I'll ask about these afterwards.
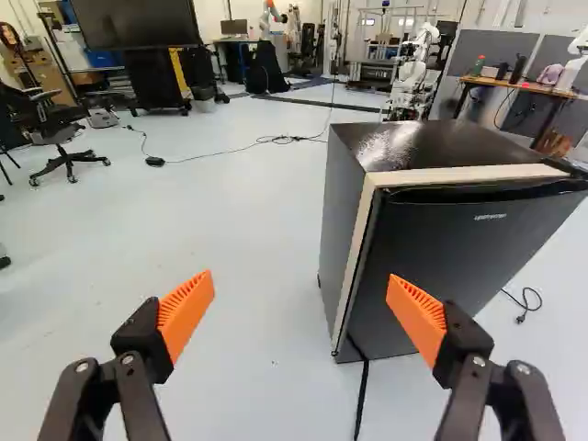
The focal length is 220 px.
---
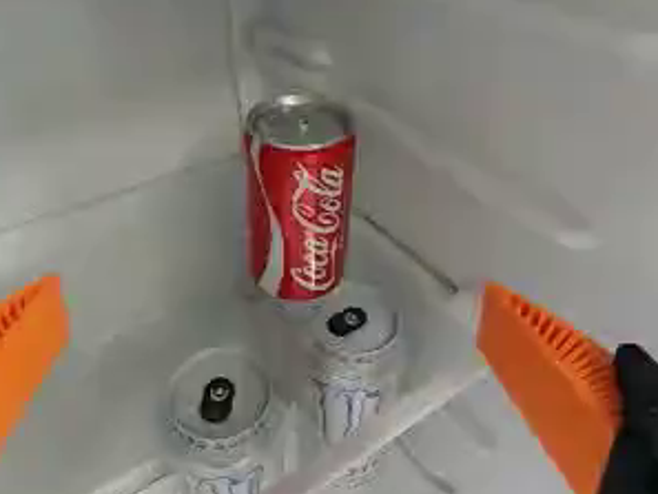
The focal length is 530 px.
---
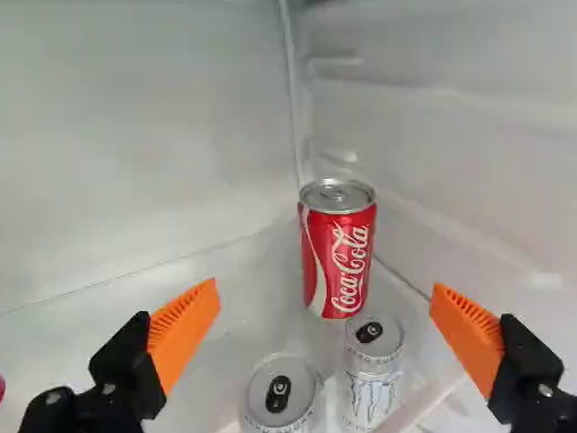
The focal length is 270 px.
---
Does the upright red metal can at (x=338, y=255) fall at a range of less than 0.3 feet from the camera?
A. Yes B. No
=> B
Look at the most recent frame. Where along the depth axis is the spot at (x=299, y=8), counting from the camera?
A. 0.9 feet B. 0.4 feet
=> A
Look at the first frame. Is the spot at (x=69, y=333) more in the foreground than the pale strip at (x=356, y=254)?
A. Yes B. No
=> B
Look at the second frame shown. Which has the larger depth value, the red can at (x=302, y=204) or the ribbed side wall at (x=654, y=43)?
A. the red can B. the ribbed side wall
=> A
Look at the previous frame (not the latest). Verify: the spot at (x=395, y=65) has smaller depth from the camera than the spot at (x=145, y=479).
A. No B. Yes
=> B
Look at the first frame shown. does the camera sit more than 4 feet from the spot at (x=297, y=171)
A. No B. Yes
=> B
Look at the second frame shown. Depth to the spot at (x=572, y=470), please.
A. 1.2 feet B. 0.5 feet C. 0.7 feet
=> B
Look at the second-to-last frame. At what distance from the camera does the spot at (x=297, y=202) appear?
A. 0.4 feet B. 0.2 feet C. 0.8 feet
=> C
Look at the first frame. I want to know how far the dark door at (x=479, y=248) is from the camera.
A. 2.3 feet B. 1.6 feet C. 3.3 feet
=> B
